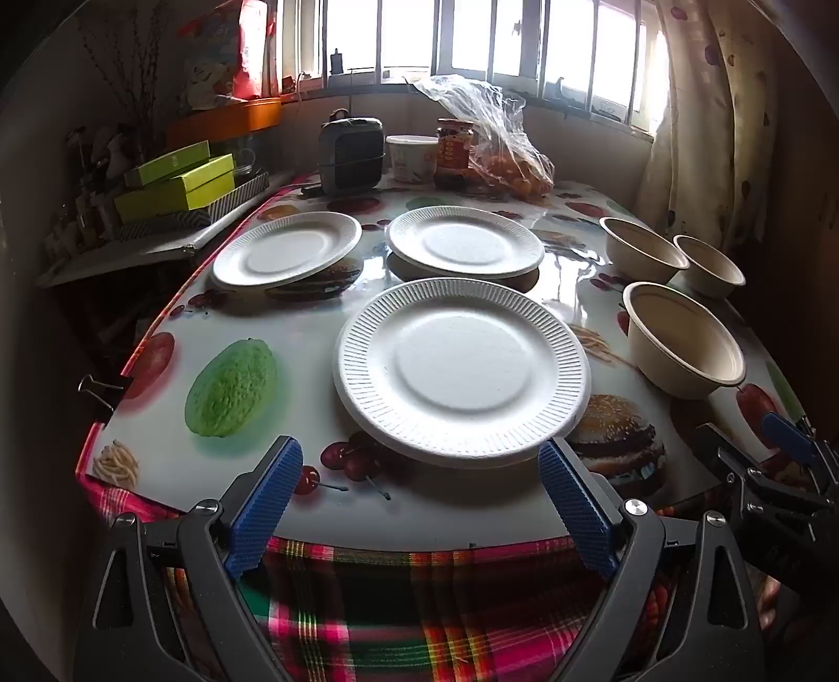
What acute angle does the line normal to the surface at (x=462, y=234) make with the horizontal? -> 84 deg
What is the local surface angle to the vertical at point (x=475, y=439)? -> 64 deg
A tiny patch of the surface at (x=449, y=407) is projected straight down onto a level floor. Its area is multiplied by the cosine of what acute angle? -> 3 deg
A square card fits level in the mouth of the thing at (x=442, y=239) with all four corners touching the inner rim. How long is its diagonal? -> 15.5 centimeters
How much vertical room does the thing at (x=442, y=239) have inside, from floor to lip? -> 1.4 centimeters
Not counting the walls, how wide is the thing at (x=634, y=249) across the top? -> 12.3 centimeters
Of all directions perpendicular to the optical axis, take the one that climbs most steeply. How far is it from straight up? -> 42 deg
